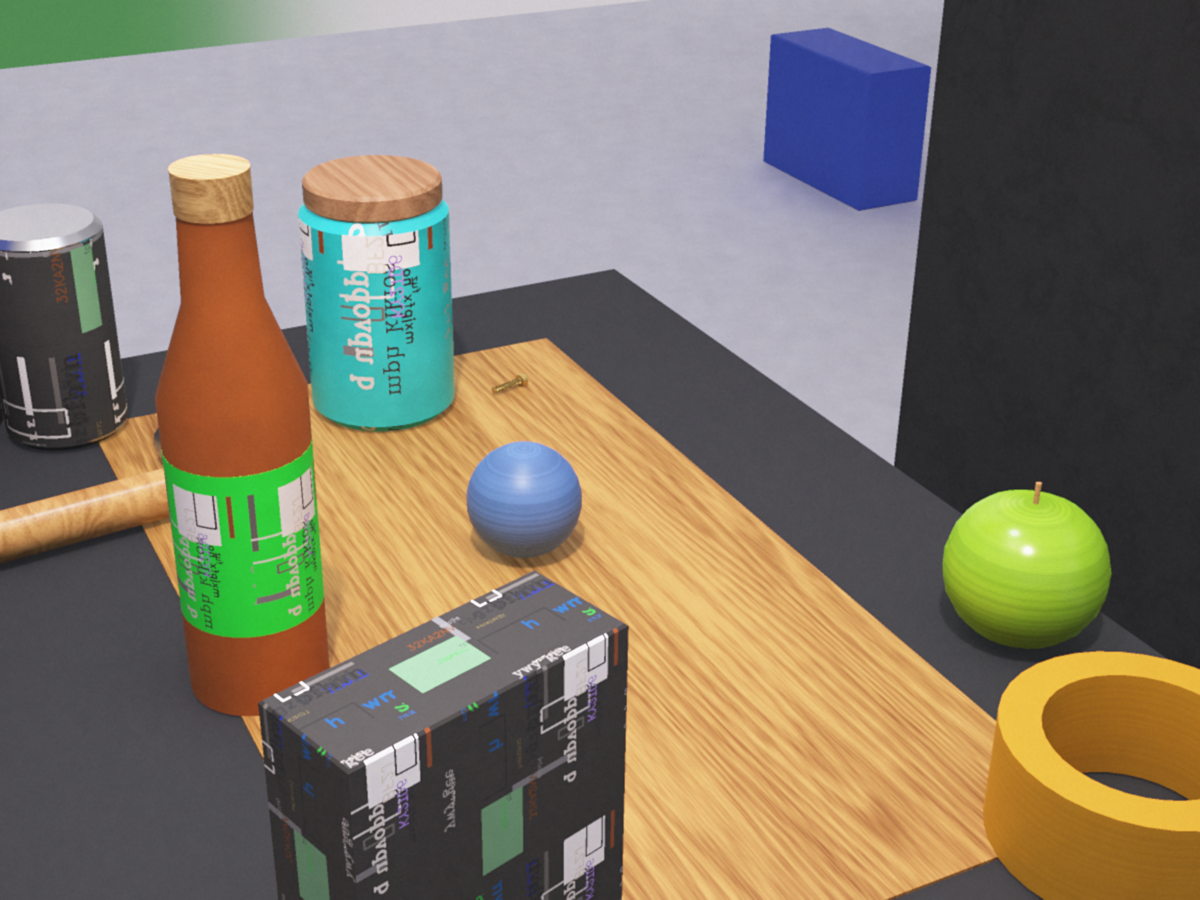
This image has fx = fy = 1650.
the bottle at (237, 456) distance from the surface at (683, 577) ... 9.8 inches
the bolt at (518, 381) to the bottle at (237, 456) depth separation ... 13.4 inches
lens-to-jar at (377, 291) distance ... 34.9 inches
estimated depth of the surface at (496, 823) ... 17.4 inches
